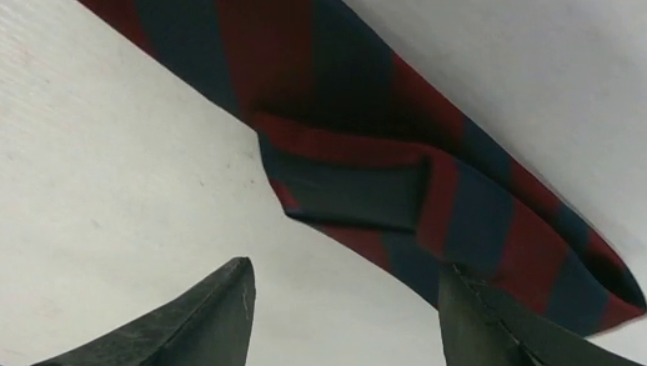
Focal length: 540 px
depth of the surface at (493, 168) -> 165 millimeters
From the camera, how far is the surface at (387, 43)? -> 145 millimeters
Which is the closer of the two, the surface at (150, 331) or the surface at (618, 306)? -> the surface at (150, 331)
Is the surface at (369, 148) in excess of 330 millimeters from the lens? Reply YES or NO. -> NO
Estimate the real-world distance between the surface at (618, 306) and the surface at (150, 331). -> 186 millimeters
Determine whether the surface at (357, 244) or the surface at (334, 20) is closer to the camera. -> the surface at (334, 20)
